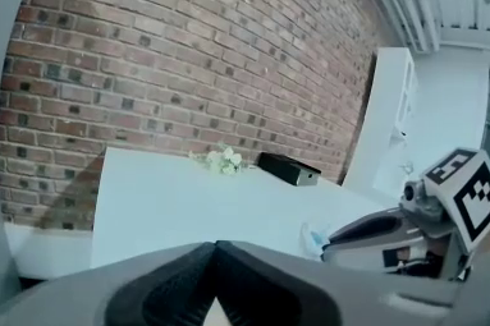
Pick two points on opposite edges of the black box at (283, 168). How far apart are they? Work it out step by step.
True span ≈ 31.6 cm
Edge pixels: (258, 157), (316, 182)
Apparent span = √((316 - 258)² + (182 - 157)²) = 63 px
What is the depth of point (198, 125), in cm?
80.8
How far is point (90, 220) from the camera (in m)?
0.689
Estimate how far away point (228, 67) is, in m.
0.790
